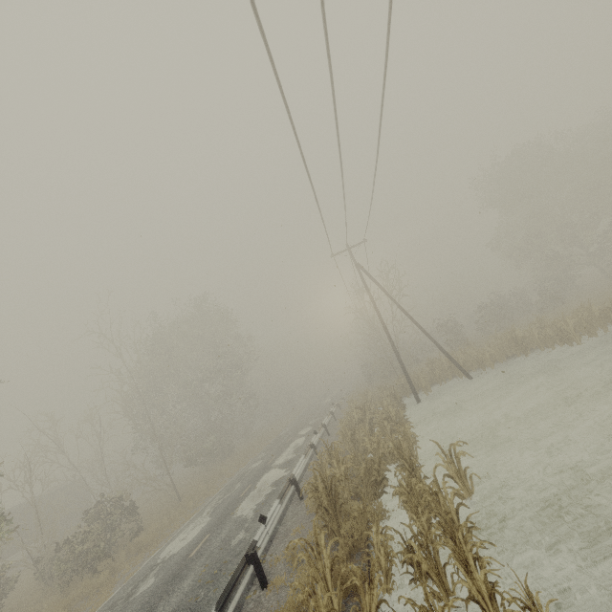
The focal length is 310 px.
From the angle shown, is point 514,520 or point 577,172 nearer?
point 514,520

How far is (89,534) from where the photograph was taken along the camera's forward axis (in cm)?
1639

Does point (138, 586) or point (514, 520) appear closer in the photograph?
point (514, 520)

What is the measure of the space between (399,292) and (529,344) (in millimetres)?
11041

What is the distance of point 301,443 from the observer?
2359cm

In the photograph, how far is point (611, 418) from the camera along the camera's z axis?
9.49 meters

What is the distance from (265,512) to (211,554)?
252 cm

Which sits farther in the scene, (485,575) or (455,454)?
(455,454)

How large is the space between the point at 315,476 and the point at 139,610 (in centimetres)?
709

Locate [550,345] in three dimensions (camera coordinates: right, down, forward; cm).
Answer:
(1468, 239, 1839)

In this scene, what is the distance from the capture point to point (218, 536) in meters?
12.6

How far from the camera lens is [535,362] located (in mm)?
17844

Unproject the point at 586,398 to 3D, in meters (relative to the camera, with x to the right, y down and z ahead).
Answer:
(10.41, 3.42, 11.35)

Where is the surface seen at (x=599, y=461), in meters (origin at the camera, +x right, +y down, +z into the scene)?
(7.64, 4.05, 7.97)

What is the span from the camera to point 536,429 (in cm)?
1090

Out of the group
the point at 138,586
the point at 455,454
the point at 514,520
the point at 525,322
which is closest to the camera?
the point at 514,520

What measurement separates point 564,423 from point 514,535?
5545 mm

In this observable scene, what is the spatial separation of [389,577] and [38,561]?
22515mm

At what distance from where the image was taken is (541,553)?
20.3 ft

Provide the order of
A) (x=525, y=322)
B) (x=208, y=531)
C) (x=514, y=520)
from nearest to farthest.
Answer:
(x=514, y=520) < (x=208, y=531) < (x=525, y=322)

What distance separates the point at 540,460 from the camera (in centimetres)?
914

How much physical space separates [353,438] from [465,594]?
982cm
